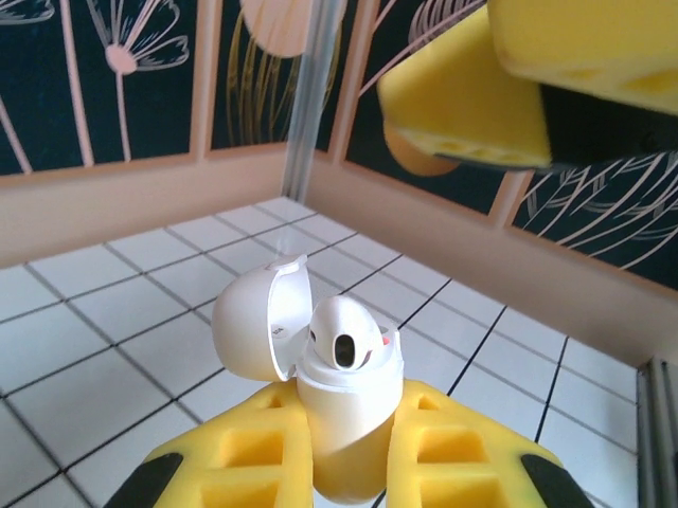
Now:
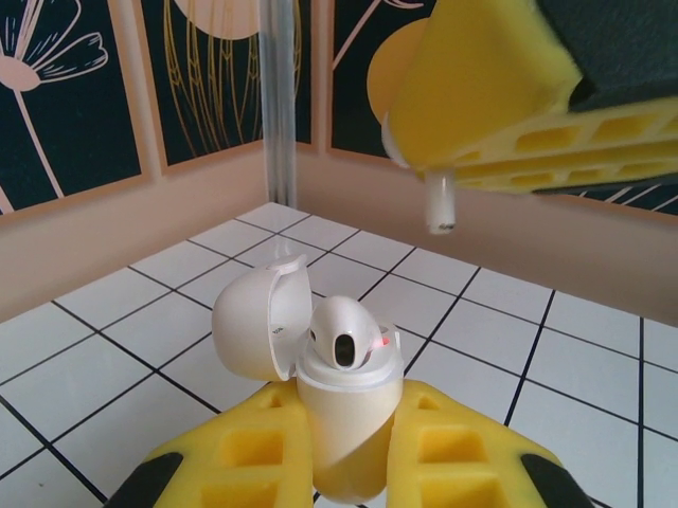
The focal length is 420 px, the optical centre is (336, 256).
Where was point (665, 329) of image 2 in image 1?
[582, 347]
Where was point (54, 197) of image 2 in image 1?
[123, 160]
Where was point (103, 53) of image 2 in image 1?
[185, 53]
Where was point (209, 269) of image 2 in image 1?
[228, 243]
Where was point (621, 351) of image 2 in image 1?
[546, 356]
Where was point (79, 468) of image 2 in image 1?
[140, 365]
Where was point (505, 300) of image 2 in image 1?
[467, 306]
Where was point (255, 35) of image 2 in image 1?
[299, 56]
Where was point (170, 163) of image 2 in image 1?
[212, 148]
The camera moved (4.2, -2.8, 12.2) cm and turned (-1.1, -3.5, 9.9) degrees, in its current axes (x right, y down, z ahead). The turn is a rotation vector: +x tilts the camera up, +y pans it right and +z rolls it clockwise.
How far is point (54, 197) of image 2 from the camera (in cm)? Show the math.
In image 1: (123, 160)
Lens distortion: small
Without the rotation = (123, 160) rotated by (1.1, 3.5, -9.9) degrees = (140, 189)
Disparity in x = 140 - 54 = 86 px
Pixels from centre = 140 - 336 = -196 px
Depth = (focal length * move right - pixels from centre * move ahead) / disparity = (420 * 4.2 - (-196) * 12.2) / 86 = (1764 - (-2391.2)) / 86 = 4155.2 / 86 = 48.3 cm
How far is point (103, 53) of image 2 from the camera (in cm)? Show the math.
In image 1: (185, 53)
Lens distortion: small
Without the rotation = (185, 53) rotated by (1.1, 3.5, -9.9) degrees = (179, 74)
Disparity in x = 179 - 103 = 76 px
Pixels from centre = 179 - 336 = -157 px
Depth = (focal length * move right - pixels from centre * move ahead) / disparity = (420 * 4.2 - (-157) * 12.2) / 76 = (1764 - (-1915.4)) / 76 = 3679.4 / 76 = 48.4 cm
